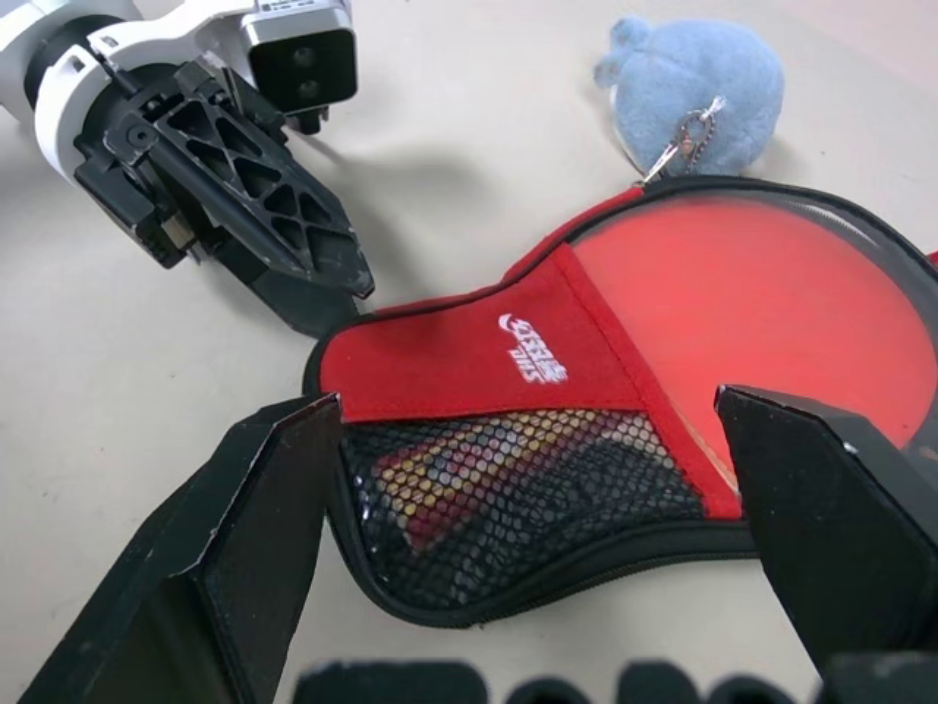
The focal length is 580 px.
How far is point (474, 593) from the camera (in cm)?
15.2
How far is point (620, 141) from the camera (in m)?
0.289
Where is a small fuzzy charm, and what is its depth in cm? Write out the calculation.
Pixel: (698, 81)
Opposite edges: (615, 94), (782, 100)
Span in the image = sqrt((782 - 615)^2 + (100 - 94)^2) = 167 px
True span ≈ 7.3 cm
Distance = focal length * true span / span in the image = 580 * 7.3 / 167 = 25.4 cm
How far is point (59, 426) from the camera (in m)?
0.197
